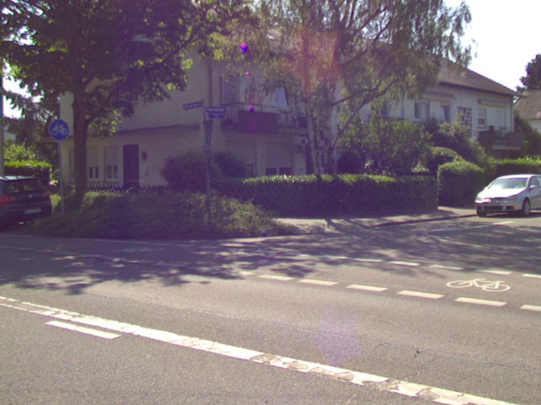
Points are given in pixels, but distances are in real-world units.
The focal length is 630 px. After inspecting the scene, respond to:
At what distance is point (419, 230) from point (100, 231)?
8.58 meters

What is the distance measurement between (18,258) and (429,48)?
14028 mm

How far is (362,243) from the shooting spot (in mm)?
13843

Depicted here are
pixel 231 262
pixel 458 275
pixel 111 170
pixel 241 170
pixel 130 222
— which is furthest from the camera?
pixel 111 170

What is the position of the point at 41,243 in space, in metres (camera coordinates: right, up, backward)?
(-5.18, -0.91, -14.12)

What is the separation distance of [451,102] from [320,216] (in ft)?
71.9

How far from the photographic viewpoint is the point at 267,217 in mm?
16822

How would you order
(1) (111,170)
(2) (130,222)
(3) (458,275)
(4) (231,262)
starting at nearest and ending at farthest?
(3) (458,275)
(4) (231,262)
(2) (130,222)
(1) (111,170)

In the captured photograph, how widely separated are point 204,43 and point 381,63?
20.2 feet

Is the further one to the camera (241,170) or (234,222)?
(241,170)

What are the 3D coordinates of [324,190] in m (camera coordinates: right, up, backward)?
(1.80, 0.40, -20.96)

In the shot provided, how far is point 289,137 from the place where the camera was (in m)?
29.3

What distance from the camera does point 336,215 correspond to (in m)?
21.1

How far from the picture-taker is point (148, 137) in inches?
1100

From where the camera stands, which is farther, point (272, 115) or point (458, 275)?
point (272, 115)

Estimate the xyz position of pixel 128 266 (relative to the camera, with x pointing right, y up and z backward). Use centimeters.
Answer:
(-227, -99, -999)

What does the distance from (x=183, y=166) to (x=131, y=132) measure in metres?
6.06

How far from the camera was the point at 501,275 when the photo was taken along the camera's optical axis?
9.20 m

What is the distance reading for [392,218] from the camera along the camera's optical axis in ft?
70.6

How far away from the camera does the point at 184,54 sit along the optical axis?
22184 mm

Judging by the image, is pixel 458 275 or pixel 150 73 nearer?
pixel 458 275

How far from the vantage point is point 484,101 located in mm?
43191

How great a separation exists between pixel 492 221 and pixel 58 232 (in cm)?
1359
